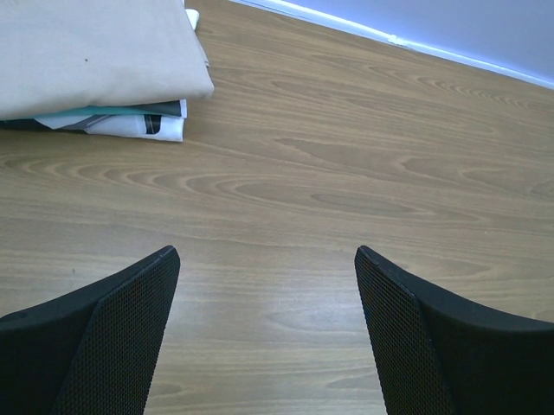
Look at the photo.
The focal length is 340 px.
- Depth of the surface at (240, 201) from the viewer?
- Approx. 398 mm
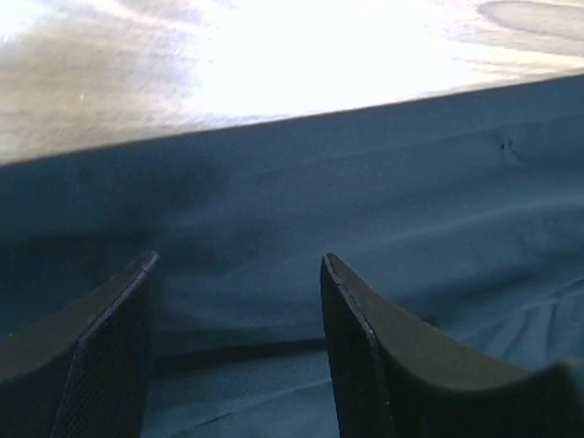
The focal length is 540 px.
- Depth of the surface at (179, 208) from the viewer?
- Approx. 185 mm
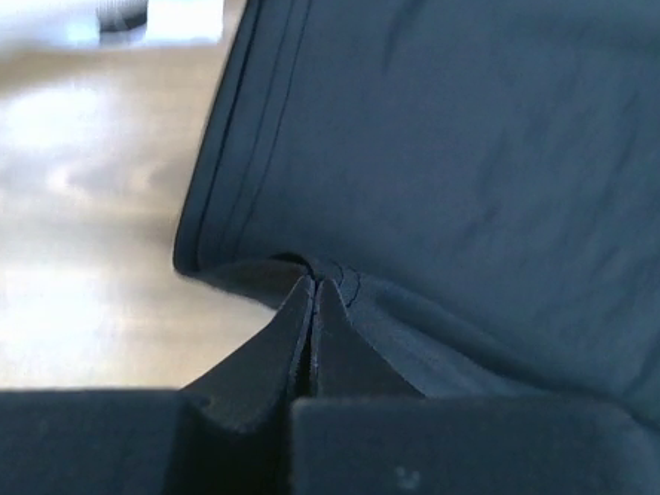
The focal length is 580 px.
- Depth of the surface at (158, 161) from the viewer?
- Approx. 211 mm
